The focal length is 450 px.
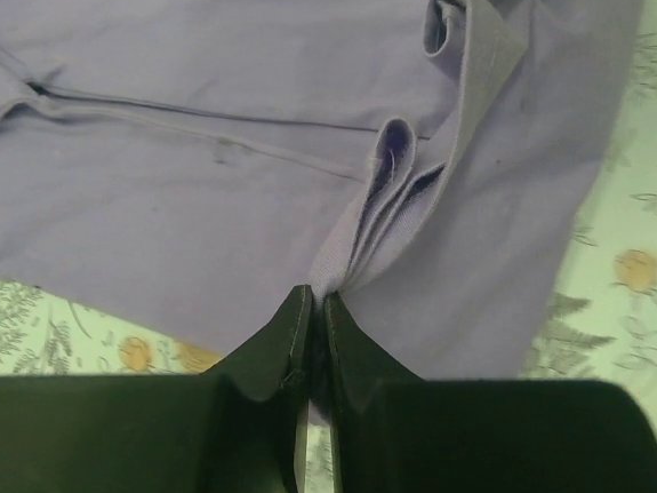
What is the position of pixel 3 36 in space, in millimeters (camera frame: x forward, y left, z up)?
(265, 198, 128)

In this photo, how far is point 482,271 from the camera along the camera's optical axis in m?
0.21

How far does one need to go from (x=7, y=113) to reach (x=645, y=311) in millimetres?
357

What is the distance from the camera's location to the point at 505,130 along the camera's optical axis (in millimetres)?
198

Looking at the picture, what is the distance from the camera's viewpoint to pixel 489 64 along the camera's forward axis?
0.16m

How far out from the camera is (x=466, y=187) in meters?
0.20

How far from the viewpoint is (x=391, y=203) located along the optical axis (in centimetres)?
15.7

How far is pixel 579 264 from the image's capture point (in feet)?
0.68

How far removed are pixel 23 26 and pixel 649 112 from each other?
34.5 centimetres

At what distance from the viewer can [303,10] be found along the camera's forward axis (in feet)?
0.78

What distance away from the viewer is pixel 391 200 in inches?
6.16

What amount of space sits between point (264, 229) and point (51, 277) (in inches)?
5.05

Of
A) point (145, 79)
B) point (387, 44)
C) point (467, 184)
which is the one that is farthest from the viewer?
point (145, 79)

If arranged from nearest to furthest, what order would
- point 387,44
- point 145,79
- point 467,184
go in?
1. point 467,184
2. point 387,44
3. point 145,79

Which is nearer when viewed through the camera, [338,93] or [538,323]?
[538,323]

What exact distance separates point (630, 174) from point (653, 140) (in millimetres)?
19

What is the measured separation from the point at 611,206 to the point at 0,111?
32.7cm

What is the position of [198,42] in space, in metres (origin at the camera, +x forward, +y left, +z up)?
(0.245, 0.072, 0.113)

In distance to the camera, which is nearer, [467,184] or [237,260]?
[467,184]

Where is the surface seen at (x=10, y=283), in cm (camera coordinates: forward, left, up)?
(25.4, 18.5, -2.1)

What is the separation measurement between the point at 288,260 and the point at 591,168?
0.15m

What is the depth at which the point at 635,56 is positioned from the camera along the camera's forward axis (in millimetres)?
210

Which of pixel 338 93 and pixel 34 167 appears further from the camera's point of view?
pixel 34 167
